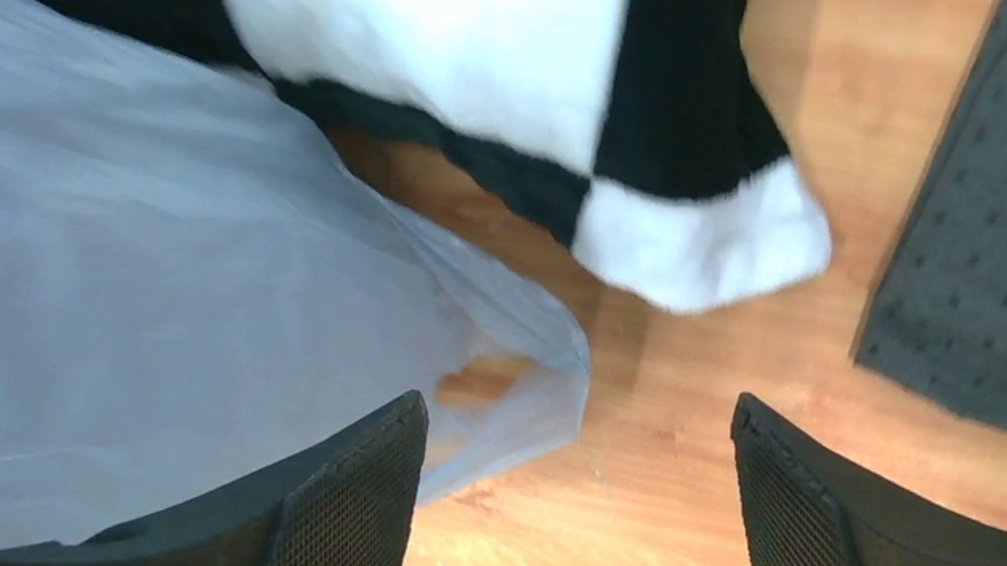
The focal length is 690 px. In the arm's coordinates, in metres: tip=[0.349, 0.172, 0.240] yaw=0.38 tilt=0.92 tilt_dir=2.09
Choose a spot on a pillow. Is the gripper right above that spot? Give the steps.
Pillow: pixel (537, 53)
Spot straight below the gripper: (668, 374)
Gap right in the image ≈ -0.029 m
Gap up in the image ≈ 0.111 m
Image right, in the arm's axes = (cos(yaw), sin(yaw)) = (cos(0.38), sin(0.38)) = (0.929, 0.371)
Image up, in the arm's axes = (-sin(yaw), cos(yaw)) = (-0.371, 0.929)
Move = gap right · image right + gap up · image up = -0.029 · (0.929, 0.371) + 0.111 · (-0.371, 0.929) = (-0.068, 0.092) m
Goal = tip + move = (0.349, 0.172) + (-0.068, 0.092) = (0.281, 0.264) m
Length of the move = √((-0.068)² + 0.092²) = 0.114 m
Lined up (within 0.02 m)? 0.114 ≥ 0.02, so no
